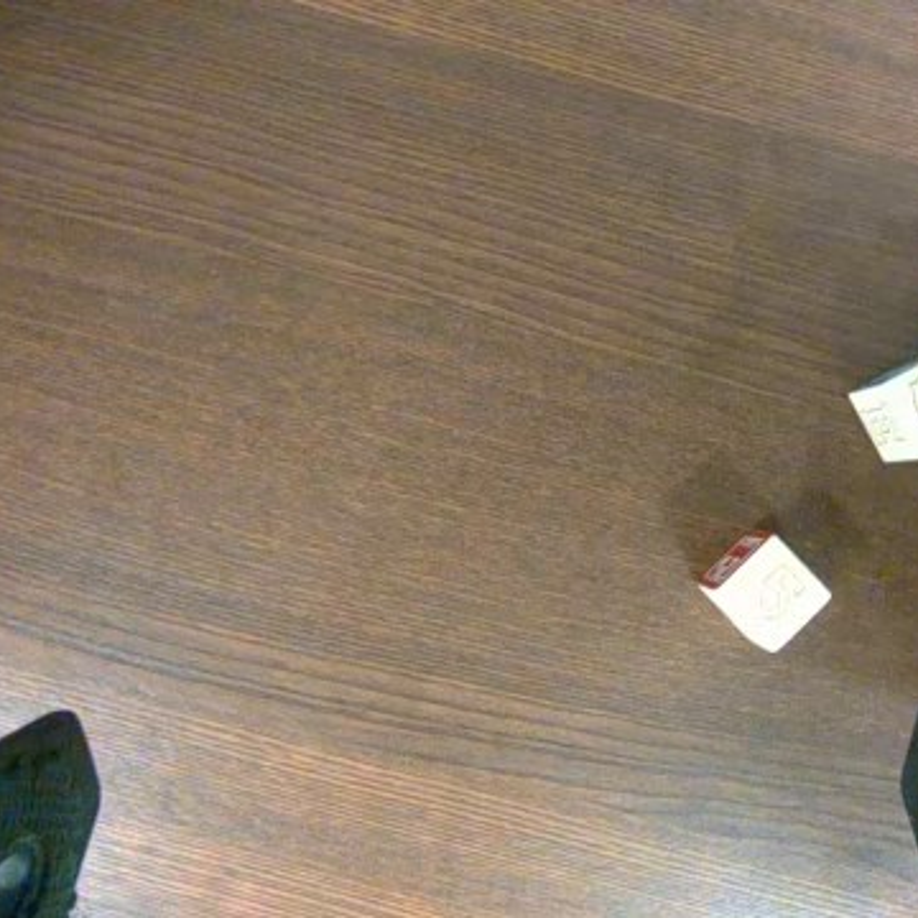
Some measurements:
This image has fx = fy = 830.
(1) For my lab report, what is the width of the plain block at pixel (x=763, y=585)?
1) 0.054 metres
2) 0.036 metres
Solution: 2)
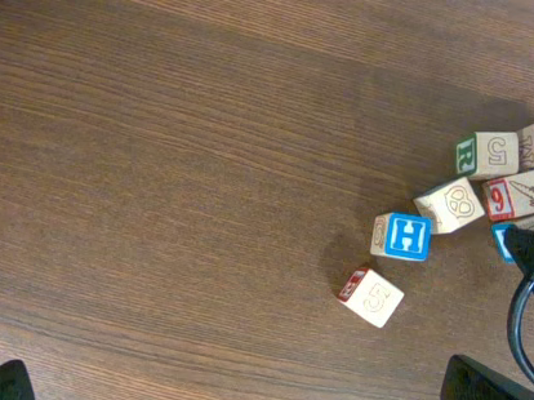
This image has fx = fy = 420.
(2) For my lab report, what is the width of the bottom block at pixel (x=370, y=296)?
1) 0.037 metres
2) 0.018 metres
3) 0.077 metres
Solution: 1)
